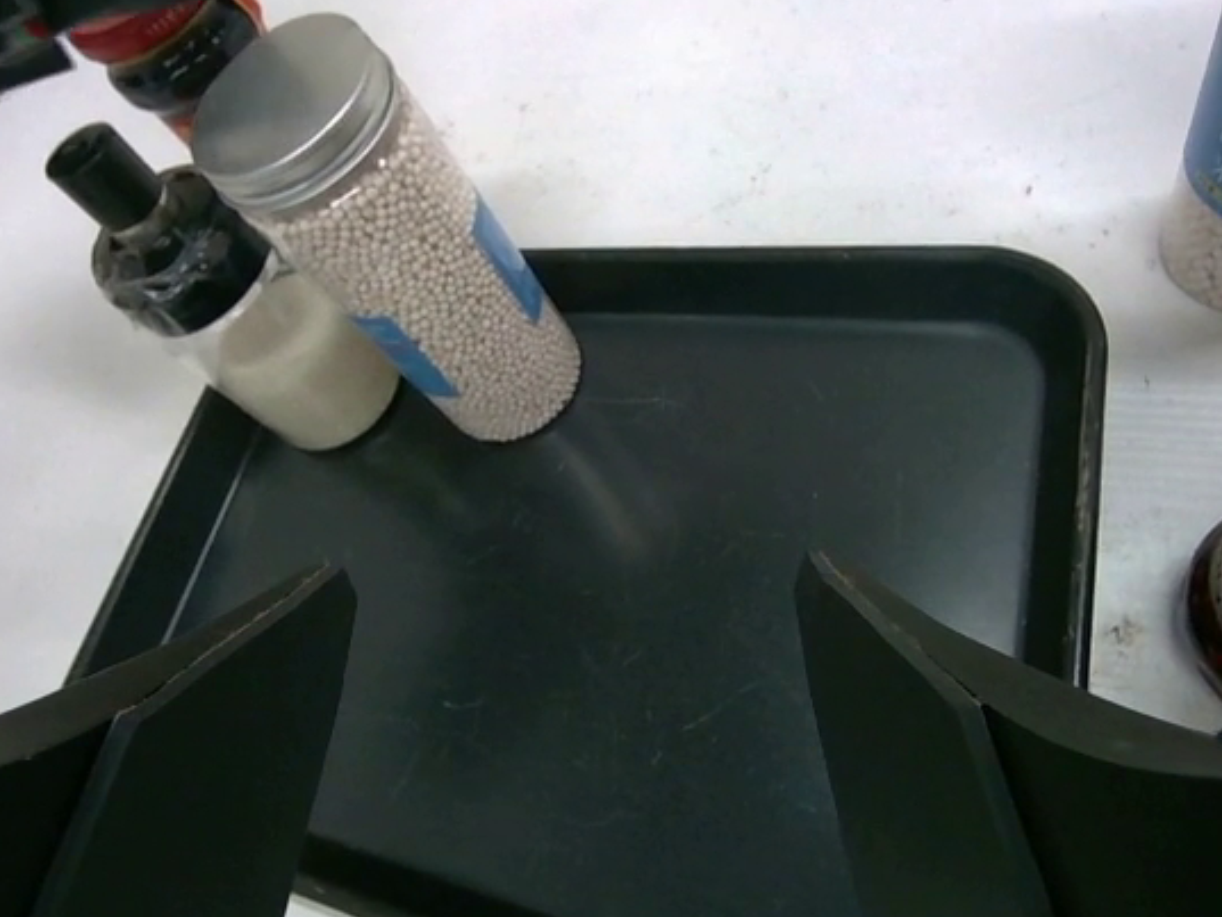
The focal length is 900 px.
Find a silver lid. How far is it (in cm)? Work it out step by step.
Position in the image: (296, 108)
Endpoints: (217, 188), (367, 38)
Apparent size = √((367 − 217)² + (188 − 38)²) = 212 px
True size ≈ 5.5 cm
Depth = focal length × true size ÷ apparent size = 900 × 5.5 ÷ 212 = 23.3 cm
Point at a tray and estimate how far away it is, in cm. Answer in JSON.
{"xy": [576, 795], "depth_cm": 27.6}
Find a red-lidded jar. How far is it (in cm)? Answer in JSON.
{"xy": [167, 55], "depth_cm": 33.2}
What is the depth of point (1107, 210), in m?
0.30
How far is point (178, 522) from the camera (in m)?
0.37
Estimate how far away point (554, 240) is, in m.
0.39
